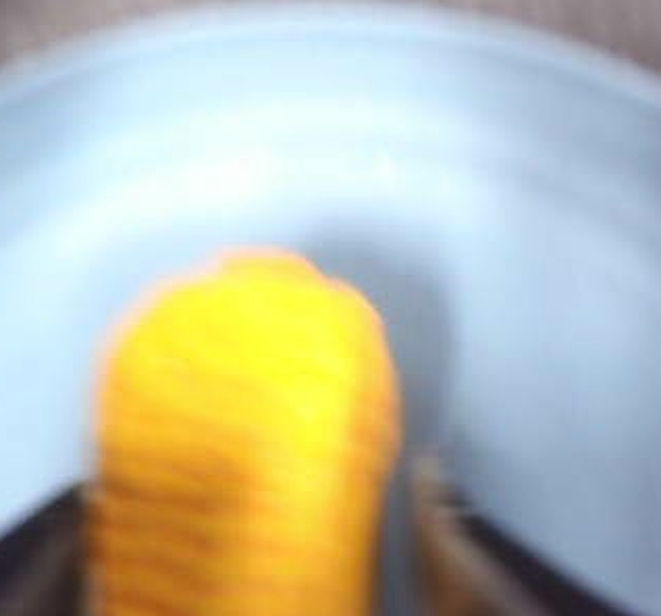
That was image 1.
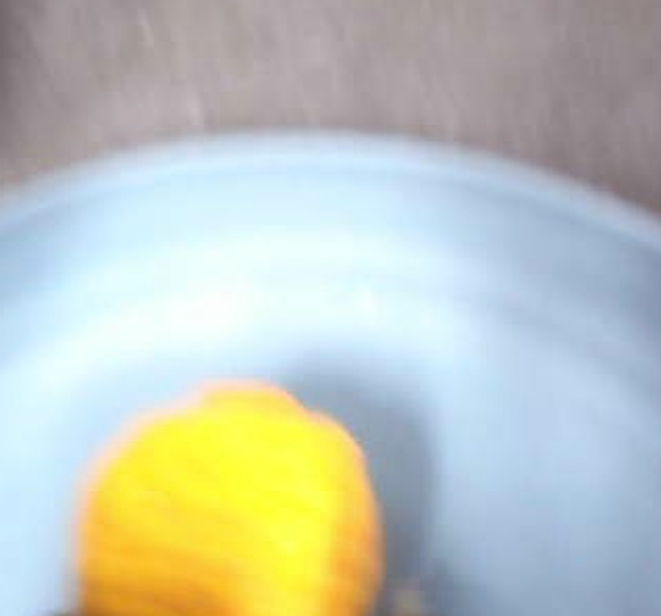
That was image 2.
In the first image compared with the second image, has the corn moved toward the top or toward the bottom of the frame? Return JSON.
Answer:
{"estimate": "toward the top"}
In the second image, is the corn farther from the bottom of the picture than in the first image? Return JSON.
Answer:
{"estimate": "no"}
